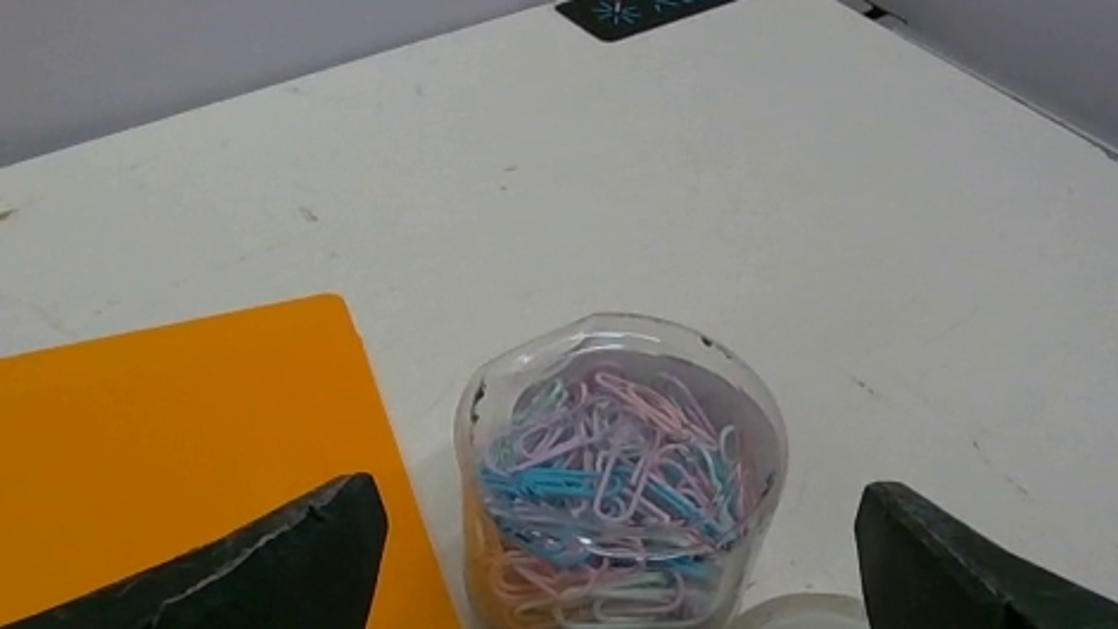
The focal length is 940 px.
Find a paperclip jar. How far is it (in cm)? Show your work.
Location: (623, 447)
Opposite edges: (464, 512), (772, 512)
Size in pixels = 772 - 464 = 308 px
Real size ≈ 5.6 cm
Depth = focal length · real size / size in pixels = 940 · 5.6 / 308 = 17.1 cm
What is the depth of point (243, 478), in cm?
20.5
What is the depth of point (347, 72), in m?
0.321
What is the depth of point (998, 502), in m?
0.230
